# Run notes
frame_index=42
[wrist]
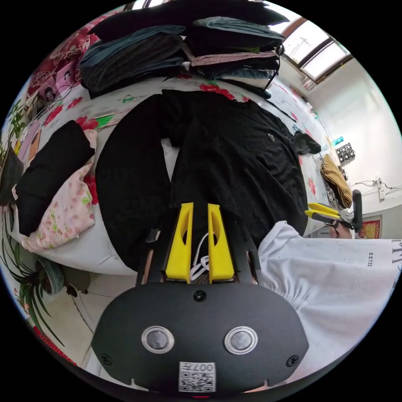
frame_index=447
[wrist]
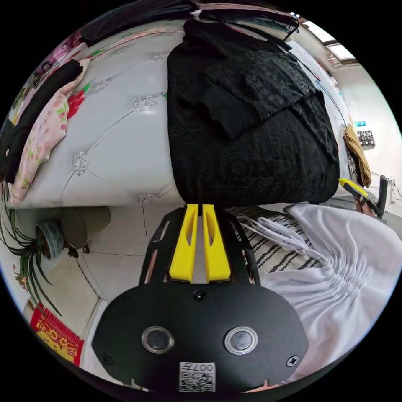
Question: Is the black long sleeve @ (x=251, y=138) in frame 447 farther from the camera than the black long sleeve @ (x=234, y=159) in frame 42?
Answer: No

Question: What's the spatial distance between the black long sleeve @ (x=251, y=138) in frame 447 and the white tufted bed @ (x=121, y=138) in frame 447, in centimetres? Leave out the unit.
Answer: 16.1

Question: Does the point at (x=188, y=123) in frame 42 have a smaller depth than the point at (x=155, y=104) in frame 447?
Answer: No

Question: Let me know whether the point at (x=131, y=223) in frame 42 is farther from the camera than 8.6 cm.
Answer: Yes

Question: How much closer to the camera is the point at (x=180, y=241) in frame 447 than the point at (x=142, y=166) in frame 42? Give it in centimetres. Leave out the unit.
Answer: 12.1

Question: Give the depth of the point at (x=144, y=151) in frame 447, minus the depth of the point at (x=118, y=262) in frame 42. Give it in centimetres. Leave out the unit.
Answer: -4.7

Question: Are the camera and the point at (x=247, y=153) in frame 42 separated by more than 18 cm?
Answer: Yes

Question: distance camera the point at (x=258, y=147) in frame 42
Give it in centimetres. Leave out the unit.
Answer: 28.4

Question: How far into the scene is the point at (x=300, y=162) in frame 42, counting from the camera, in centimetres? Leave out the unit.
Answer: 36.8

